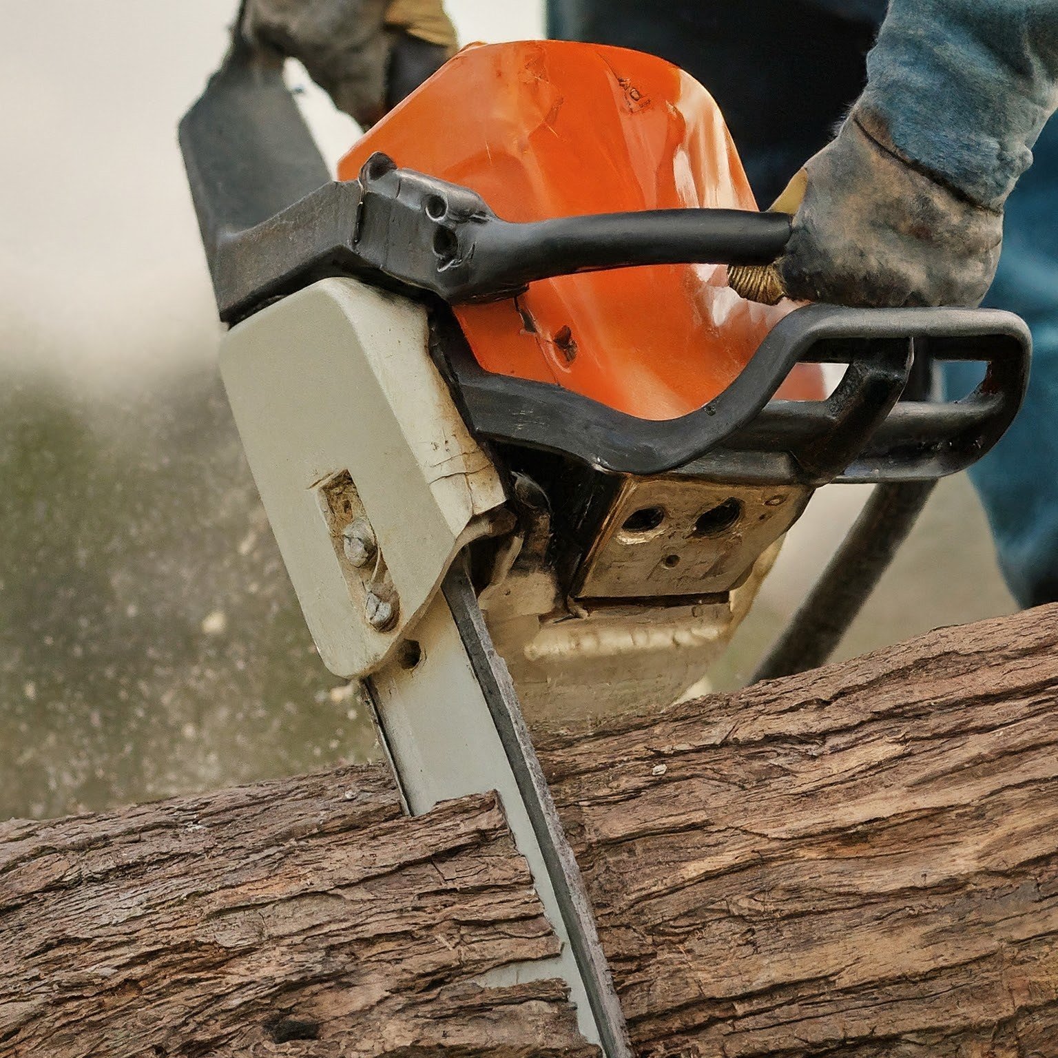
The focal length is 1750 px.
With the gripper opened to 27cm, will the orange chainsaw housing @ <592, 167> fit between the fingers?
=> yes
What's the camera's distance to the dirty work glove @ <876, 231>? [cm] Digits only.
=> 66.5
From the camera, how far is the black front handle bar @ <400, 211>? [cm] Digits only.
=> 74.4
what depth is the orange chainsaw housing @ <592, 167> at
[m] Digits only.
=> 0.747
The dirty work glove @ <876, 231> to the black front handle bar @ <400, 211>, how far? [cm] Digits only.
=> 20.4
